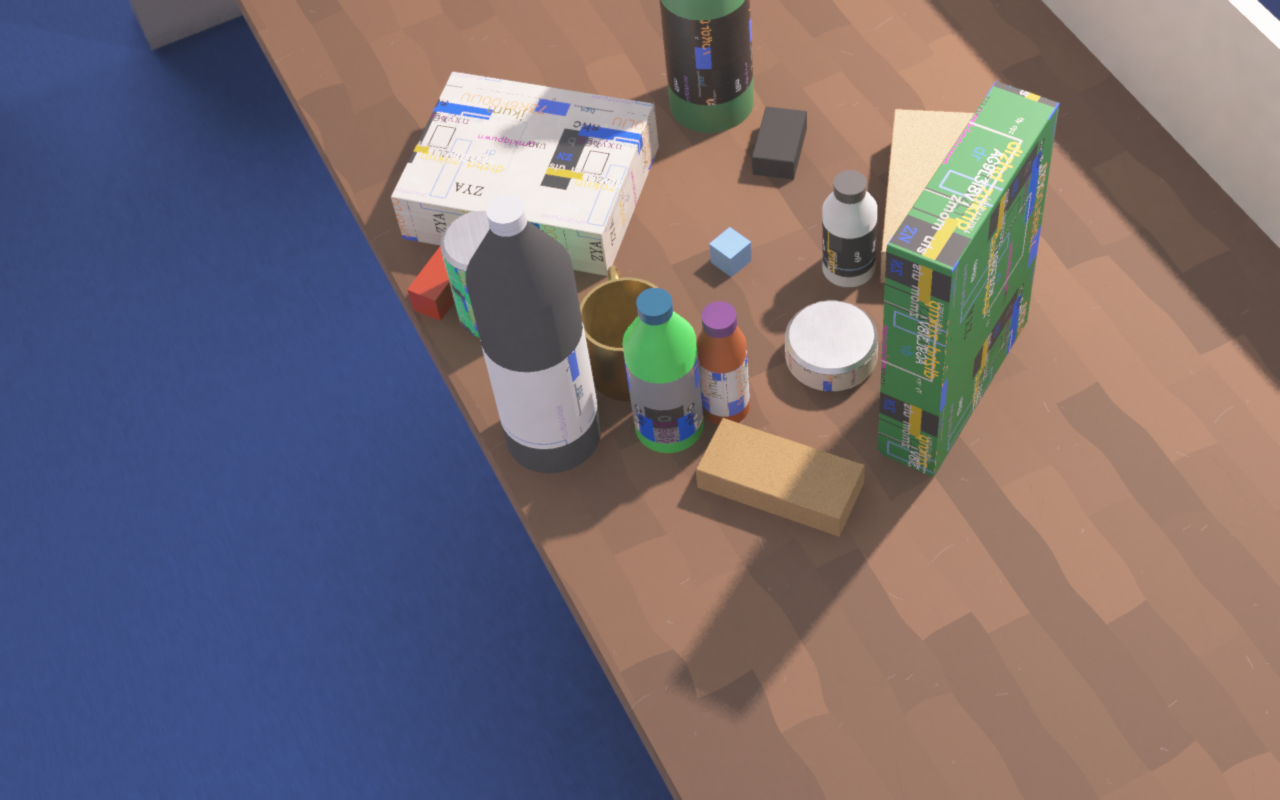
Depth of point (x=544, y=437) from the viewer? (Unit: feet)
5 feet.
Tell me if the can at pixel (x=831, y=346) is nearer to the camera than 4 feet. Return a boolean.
False
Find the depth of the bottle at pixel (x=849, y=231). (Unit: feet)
5 feet.
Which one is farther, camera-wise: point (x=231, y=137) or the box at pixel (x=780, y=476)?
Point (x=231, y=137).
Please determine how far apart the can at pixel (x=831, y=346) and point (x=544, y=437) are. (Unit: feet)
1 foot.
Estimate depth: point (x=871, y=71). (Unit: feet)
6 feet.
